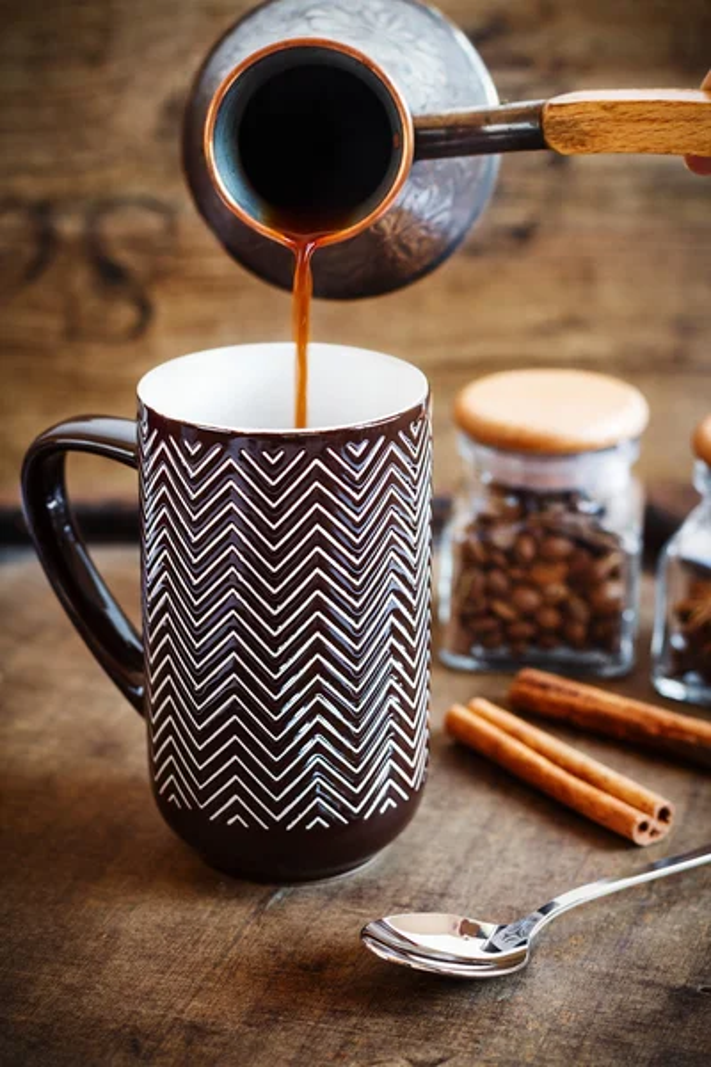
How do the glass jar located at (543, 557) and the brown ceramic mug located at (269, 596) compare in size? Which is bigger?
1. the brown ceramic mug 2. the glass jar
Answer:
1
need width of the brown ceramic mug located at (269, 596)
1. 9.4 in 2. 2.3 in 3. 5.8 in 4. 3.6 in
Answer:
4
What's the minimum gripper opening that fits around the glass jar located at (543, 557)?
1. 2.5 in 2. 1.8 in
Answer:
1
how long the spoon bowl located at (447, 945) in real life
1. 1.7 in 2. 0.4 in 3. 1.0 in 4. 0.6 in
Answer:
1
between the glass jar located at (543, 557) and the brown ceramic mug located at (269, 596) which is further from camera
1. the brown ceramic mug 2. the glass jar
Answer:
2
